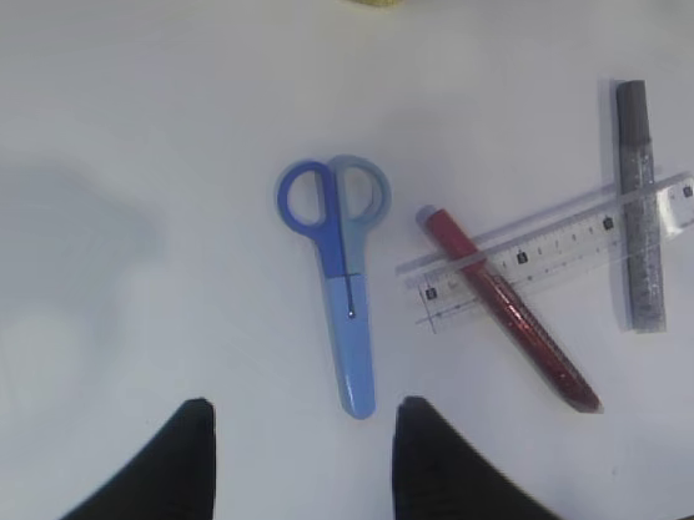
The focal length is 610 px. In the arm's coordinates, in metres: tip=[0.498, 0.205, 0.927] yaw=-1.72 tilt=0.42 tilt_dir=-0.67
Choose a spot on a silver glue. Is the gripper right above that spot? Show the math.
Silver glue: at (640, 206)
Spot straight below the gripper: (223, 345)
Gap right in the picture ≈ 0.209 m
Gap up in the picture ≈ 0.069 m
Picture right, in the arm's axes = (cos(yaw), sin(yaw)) = (cos(-1.72), sin(-1.72)) = (-0.149, -0.989)
Picture up, in the arm's axes = (-sin(yaw), cos(yaw)) = (0.989, -0.149)
Move = gap right × picture right + gap up × picture up = 0.209 × (-0.149, -0.989) + 0.069 × (0.989, -0.149) = (0.037, -0.217) m
New position = tip + move = (0.498, 0.205) + (0.037, -0.217) = (0.535, -0.012) m
Distance to move = √(0.037² + (-0.217)²) = 0.220 m
Lined up (within 0.02 m)? 0.220 ≥ 0.02, so no
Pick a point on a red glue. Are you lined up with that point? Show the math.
Red glue: at (507, 313)
Spot straight below the gripper: (223, 345)
Gap right in the picture ≈ 0.135 m
Gap up in the picture ≈ 0.015 m
Picture right, in the arm's axes = (cos(yaw), sin(yaw)) = (cos(-1.72), sin(-1.72)) = (-0.149, -0.989)
Picture up, in the arm's axes = (-sin(yaw), cos(yaw)) = (0.989, -0.149)
Move = gap right × picture right + gap up × picture up = 0.135 × (-0.149, -0.989) + 0.015 × (0.989, -0.149) = (-0.005, -0.136) m
New position = tip + move = (0.498, 0.205) + (-0.005, -0.136) = (0.493, 0.069) m
Distance to move = √((-0.005)² + (-0.136)²) = 0.136 m
Lined up (within 0.02 m)? 0.136 ≥ 0.02, so no
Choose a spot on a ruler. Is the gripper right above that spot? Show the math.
Ruler: at (557, 250)
Spot straight below the gripper: (223, 345)
Gap right in the picture ≈ 0.162 m
Gap up in the picture ≈ 0.047 m
Picture right, in the arm's axes = (cos(yaw), sin(yaw)) = (cos(-1.72), sin(-1.72)) = (-0.149, -0.989)
Picture up, in the arm's axes = (-sin(yaw), cos(yaw)) = (0.989, -0.149)
Move = gap right × picture right + gap up × picture up = 0.162 × (-0.149, -0.989) + 0.047 × (0.989, -0.149) = (0.022, -0.167) m
New position = tip + move = (0.498, 0.205) + (0.022, -0.167) = (0.520, 0.038) m
Distance to move = √(0.022² + (-0.167)²) = 0.168 m
Lined up (within 0.02 m)? 0.168 ≥ 0.02, so no
